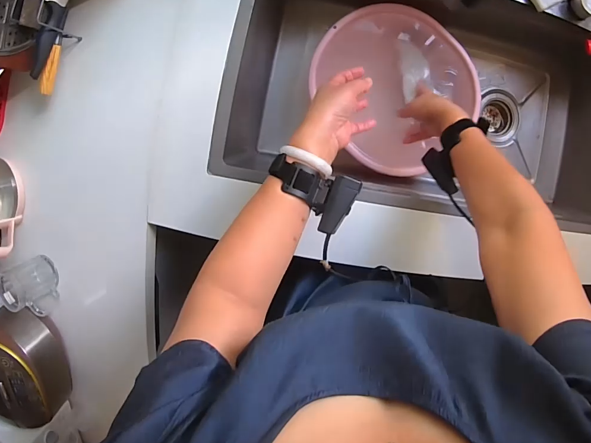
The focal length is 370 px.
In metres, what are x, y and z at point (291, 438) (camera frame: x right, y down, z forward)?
(-0.006, 0.132, 0.192)

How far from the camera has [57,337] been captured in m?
0.593

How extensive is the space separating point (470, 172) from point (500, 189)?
0.198 ft

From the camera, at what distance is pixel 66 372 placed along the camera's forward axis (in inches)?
23.58

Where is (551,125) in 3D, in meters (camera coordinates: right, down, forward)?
(0.575, -0.199, 0.656)

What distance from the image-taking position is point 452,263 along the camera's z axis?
52.5 centimetres

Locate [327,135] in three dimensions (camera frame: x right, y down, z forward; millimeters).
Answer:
(36, -96, 401)

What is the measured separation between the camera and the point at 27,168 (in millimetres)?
603

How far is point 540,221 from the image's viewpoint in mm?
297

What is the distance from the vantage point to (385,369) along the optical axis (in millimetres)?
238

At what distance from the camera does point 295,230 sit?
0.401m

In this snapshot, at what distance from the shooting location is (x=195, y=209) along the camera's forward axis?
0.558m

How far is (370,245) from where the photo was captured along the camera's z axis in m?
0.545
